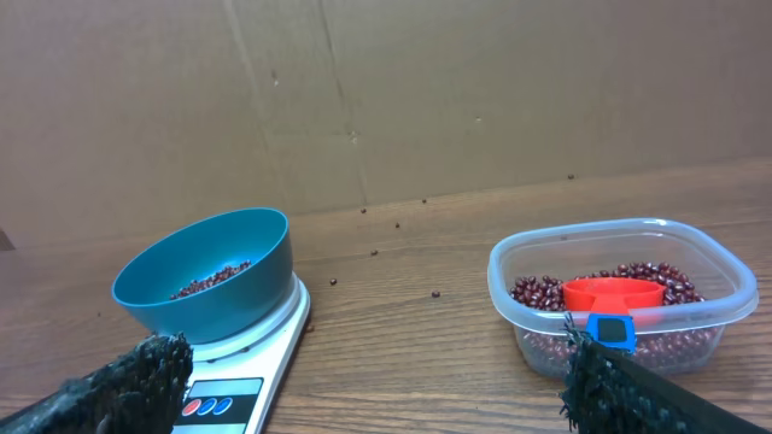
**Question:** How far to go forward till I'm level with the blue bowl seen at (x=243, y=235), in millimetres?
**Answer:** It's 330 mm.

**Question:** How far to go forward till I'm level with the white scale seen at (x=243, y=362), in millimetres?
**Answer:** It's 184 mm.

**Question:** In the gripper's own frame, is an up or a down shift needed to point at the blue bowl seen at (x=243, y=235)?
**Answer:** In the gripper's own frame, the vertical direction toward the blue bowl seen at (x=243, y=235) is down.

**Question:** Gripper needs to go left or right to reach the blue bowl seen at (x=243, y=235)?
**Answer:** The answer is left.

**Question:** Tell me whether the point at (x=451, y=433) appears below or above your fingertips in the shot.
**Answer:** In the shot, the point at (x=451, y=433) is below the fingertips.

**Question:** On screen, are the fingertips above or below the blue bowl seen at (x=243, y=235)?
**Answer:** The fingertips appear below the blue bowl seen at (x=243, y=235) in the picture.

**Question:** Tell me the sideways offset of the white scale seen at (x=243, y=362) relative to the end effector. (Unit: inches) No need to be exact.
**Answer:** For the white scale seen at (x=243, y=362): 5 in to the left.

